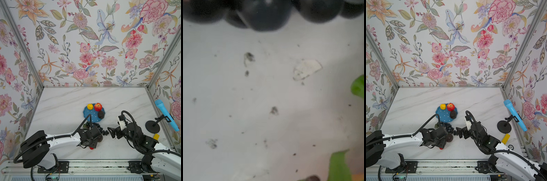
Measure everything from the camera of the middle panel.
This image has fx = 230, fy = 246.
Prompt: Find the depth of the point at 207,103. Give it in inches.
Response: Approximately 4.6 in.

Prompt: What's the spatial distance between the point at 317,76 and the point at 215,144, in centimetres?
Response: Approximately 5.3 cm.

